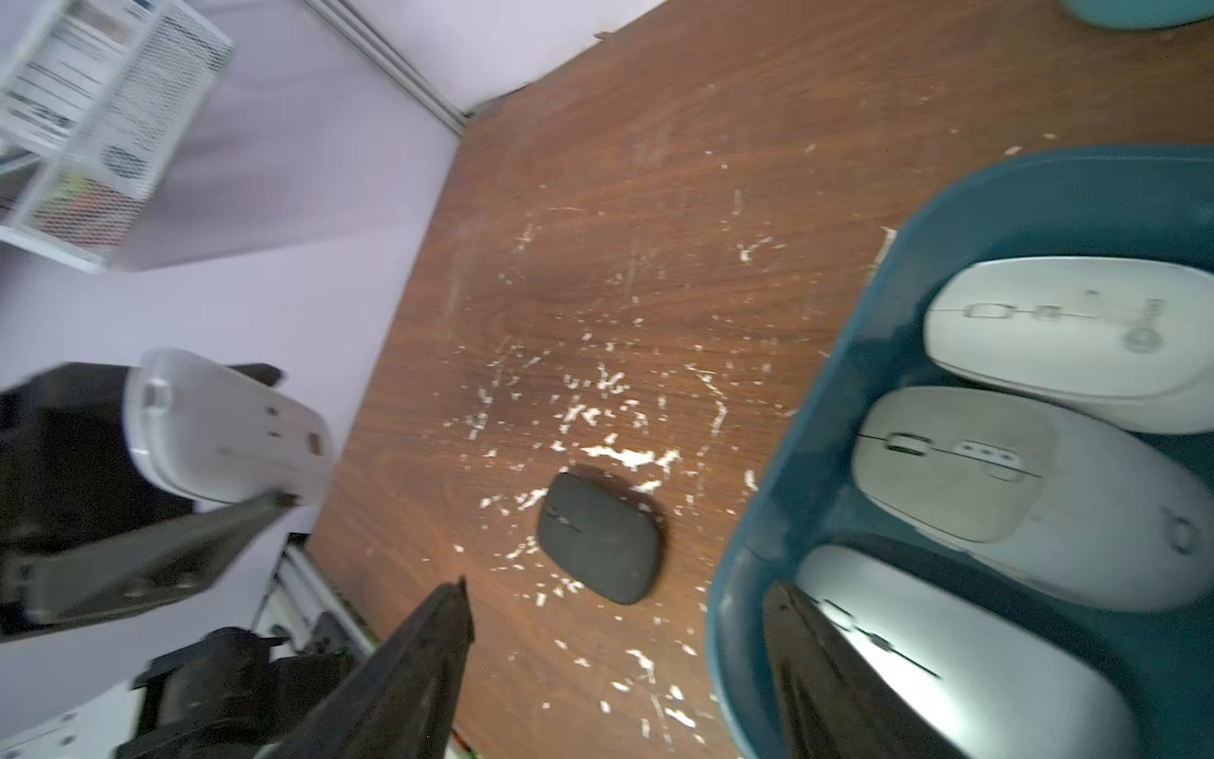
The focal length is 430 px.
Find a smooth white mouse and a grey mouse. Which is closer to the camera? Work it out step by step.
Smooth white mouse: at (1018, 481), depth ≈ 15.3 cm
Grey mouse: at (596, 536), depth ≈ 27.8 cm
Depths: 15.3 < 27.8
Closer: smooth white mouse
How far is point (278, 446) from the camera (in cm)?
19.1
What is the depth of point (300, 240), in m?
0.626
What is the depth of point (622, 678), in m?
0.262
